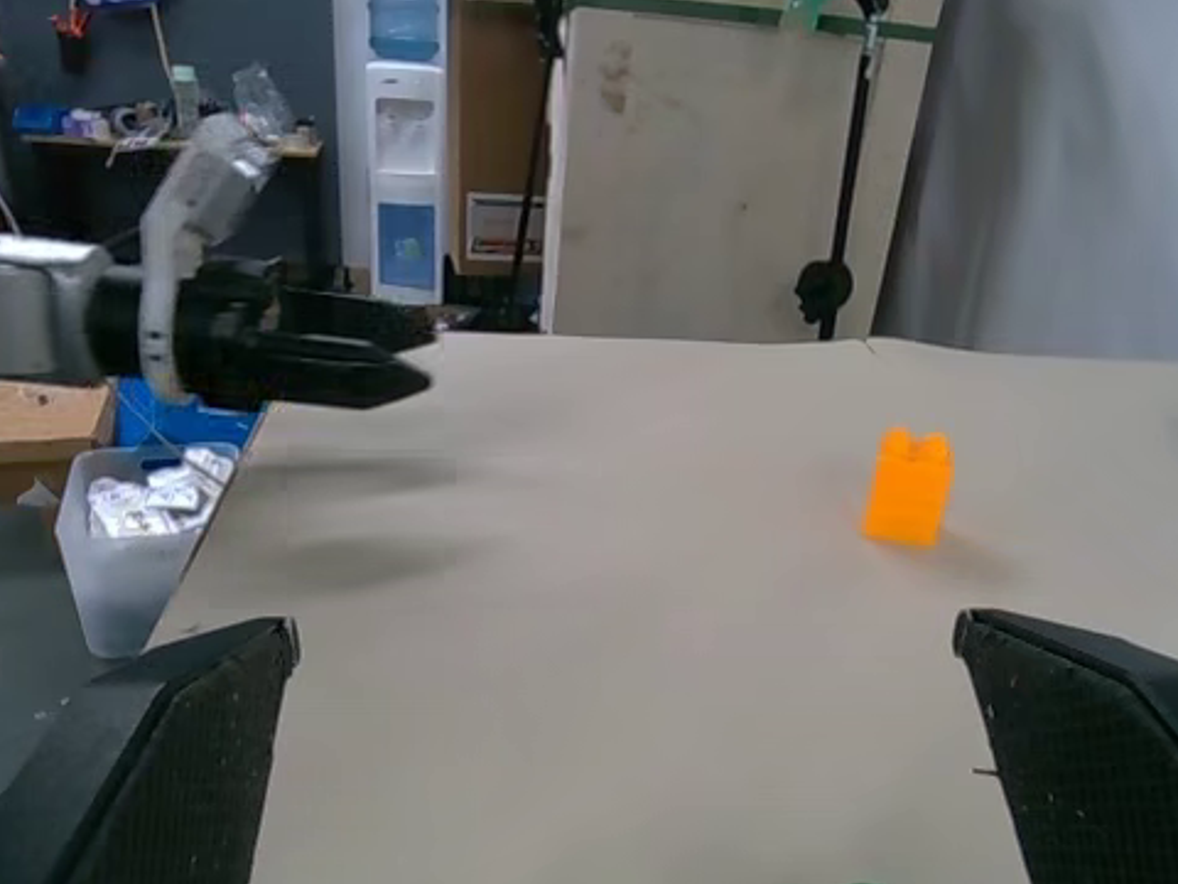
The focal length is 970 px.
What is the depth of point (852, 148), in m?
1.244
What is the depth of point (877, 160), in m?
1.293
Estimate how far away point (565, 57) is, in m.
1.175
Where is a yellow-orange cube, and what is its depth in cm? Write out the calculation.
Pixel: (914, 470)
Opposite edges: (898, 541), (921, 441)
Size in pixels = √((921 − 898)² + (541 − 441)²) = 103 px
True size ≈ 4.5 cm
Depth = focal length × true size / size in pixels = 970 × 4.5 / 103 = 42.4 cm
